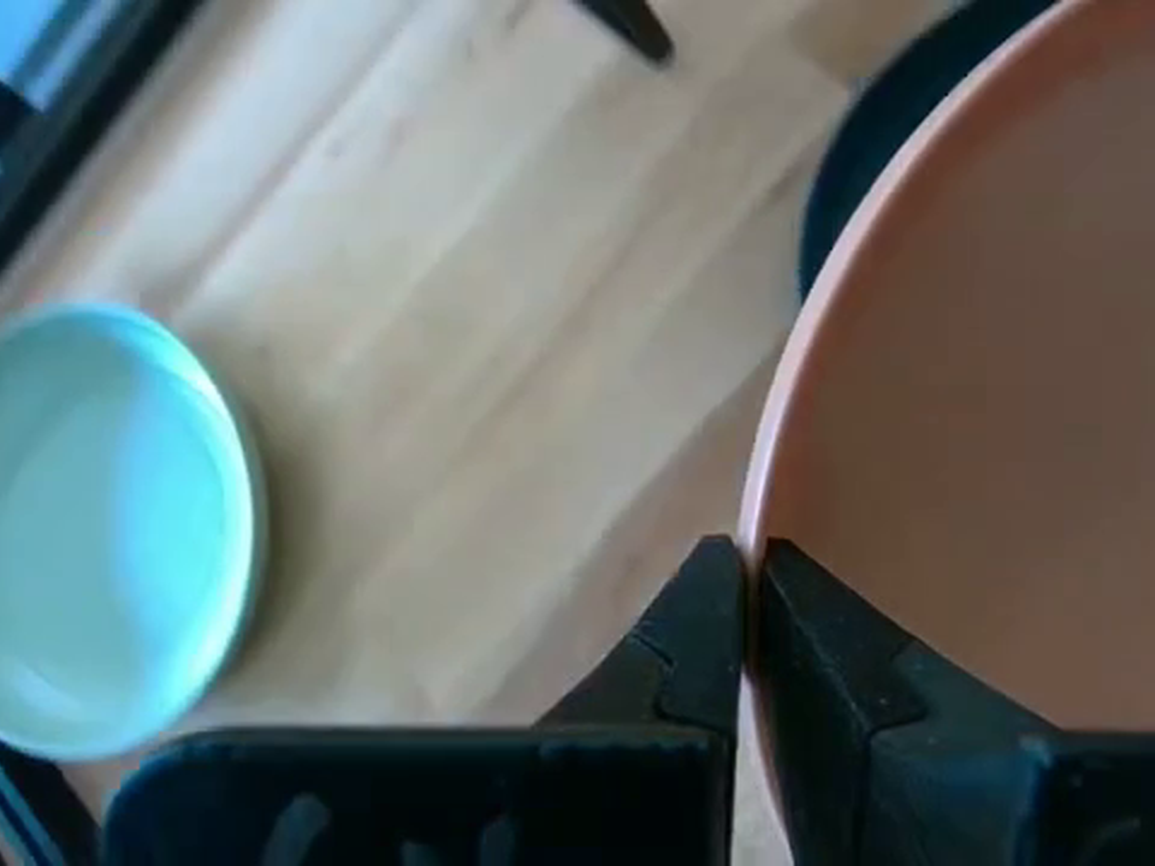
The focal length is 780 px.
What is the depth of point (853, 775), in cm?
6.4
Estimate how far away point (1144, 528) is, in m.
0.14
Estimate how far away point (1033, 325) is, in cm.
12.2
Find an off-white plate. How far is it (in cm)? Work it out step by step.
Location: (83, 458)
Edge pixels: (85, 306), (85, 756)
Size in pixels = 756 − 306 = 450 px
Actual size ≈ 19.9 cm
Distance = focal length × actual size / size in pixels = 780 × 19.9 / 450 = 34.5 cm
